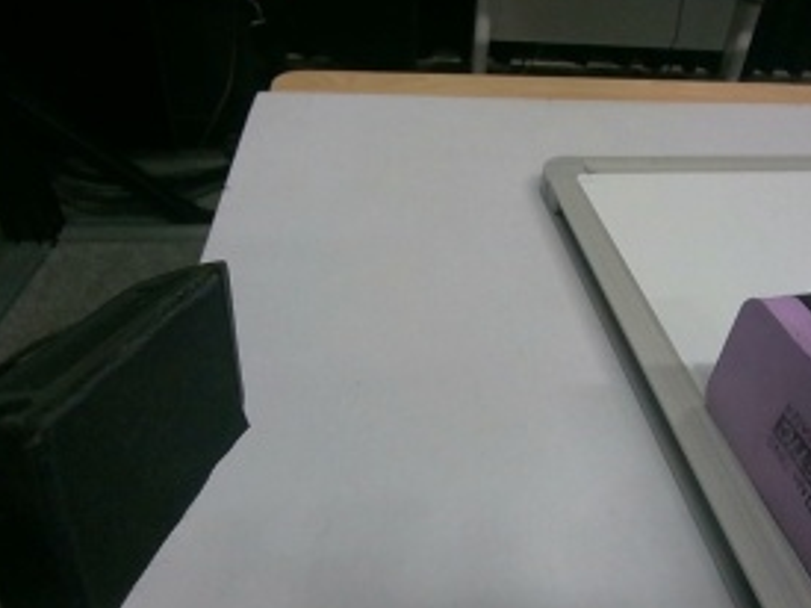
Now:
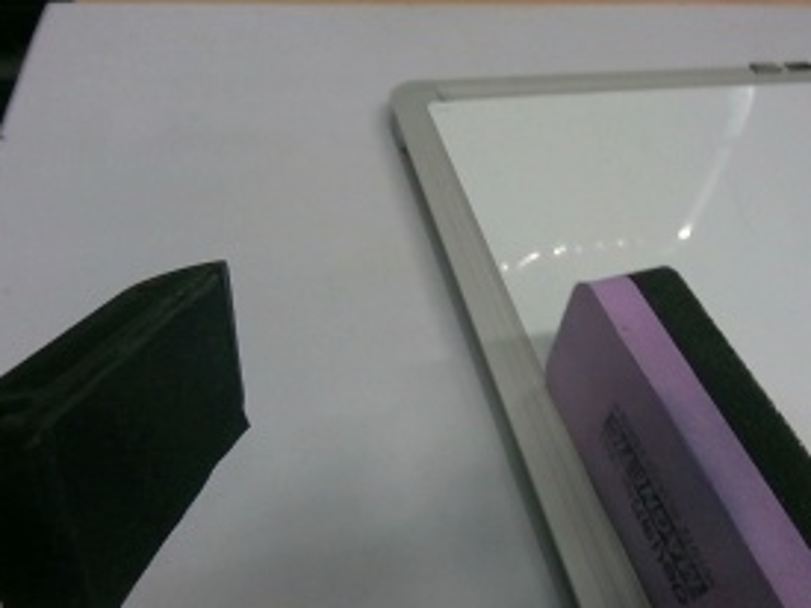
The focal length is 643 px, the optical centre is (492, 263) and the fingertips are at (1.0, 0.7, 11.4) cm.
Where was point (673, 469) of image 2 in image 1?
out of view
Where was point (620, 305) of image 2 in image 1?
[790, 316]
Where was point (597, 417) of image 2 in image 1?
[765, 422]
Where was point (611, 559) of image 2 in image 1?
[782, 558]
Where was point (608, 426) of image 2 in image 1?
[779, 428]
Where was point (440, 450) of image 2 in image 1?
[607, 455]
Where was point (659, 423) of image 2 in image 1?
out of view
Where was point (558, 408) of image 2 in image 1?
[718, 425]
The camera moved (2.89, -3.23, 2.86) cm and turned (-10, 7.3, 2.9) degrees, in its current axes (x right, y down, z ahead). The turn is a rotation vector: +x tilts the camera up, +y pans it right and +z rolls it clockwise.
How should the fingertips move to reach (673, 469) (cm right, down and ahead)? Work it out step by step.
Match in image 1: out of view, so can't triangulate
Depth ≈ 14.4 cm
Right of the camera = (x - centre x) × depth / focal length = (673 - 492) × 14.4 / 643 = 4.1 cm
Down from the camera = (y - centre y) × depth / focal length = (469 - 263) × 14.4 / 643 = 4.6 cm
Offset = (right, down, depth) - fingertips = (4.1, 4.6, 14.4) - (1.0, 0.7, 11.4) = (3.1, 3.9, 3.0) cm
Between the fingers? no
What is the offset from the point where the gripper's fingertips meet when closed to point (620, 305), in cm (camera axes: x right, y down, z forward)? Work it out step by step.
Match in image 1: (790, 316)
Lens distortion: small
With the camera's turn undone = (790, 316) rotated by (10, -7.3, -2.9) degrees = (695, 191)
Disparity in y = 191 - 305 = -114 px
Pixels from centre = 191 - 263 = -72 px
Depth = (focal length × move down - pixels from centre × move ahead) / disparity = (643 × (-3.23) - (-72) × 2.86) / (-114) = (-2076.89 - (-205.92)) / (-114) = -1870.97 / (-114) = 16.4 cm
Right of the camera = (x - centre x) × depth / focal length = (620 - 492) × 16.4 / 643 = 3.3 cm
Down from the camera = (y - centre y) × depth / focal length = (305 - 263) × 16.4 / 643 = 1.1 cm
Offset = (right, down, depth) - fingertips = (3.3, 1.1, 16.4) - (1.0, 0.7, 11.4) = (2.3, 0.4, 5.0) cm
Between the fingers? no
